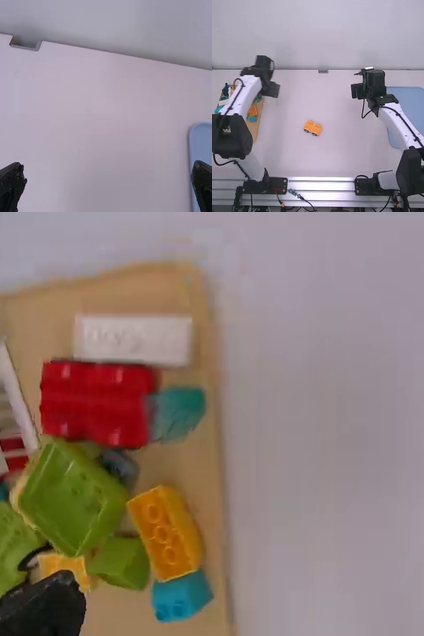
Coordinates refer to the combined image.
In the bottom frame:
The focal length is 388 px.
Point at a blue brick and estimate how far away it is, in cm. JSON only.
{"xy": [181, 597], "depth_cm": 26.7}
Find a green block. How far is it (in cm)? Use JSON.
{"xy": [69, 495], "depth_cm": 28.4}
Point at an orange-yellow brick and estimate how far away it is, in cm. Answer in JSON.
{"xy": [167, 532], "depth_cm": 27.0}
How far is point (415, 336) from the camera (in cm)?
22.8
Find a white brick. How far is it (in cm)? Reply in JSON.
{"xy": [133, 340], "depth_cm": 27.1}
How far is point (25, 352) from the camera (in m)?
0.319
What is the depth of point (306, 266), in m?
0.242
